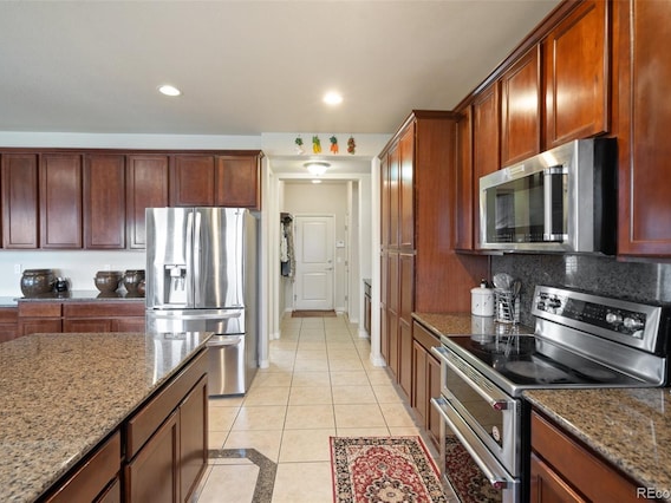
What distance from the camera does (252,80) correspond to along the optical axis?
97.9 inches

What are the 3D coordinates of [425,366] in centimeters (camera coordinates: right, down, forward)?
(60, 76, 222)

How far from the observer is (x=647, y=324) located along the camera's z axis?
1222 mm

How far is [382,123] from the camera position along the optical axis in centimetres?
336

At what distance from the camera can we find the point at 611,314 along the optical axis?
1.39 metres

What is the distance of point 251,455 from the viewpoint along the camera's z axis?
222 cm

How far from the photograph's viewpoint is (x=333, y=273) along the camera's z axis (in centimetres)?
701

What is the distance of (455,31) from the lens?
1949mm

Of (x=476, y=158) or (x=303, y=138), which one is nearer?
(x=476, y=158)

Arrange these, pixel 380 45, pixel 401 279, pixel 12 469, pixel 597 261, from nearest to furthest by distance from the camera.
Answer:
pixel 12 469 < pixel 597 261 < pixel 380 45 < pixel 401 279

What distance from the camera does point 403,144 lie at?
8.99 ft

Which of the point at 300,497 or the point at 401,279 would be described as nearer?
the point at 300,497

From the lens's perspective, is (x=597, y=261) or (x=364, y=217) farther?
(x=364, y=217)

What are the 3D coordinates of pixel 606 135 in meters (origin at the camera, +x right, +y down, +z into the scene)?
(0.97, -0.42, 1.21)

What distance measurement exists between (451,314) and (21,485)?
2.23 m

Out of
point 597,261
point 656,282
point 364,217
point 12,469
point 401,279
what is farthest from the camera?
point 364,217

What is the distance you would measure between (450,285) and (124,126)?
3520 mm

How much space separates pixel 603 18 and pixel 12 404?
7.73 ft

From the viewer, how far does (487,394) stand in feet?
4.39

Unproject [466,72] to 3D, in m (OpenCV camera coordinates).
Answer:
(0.94, -1.29, 2.43)

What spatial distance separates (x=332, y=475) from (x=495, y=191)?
190 centimetres

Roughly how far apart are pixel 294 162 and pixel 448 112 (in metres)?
2.33

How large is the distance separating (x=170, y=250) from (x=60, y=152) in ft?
5.56
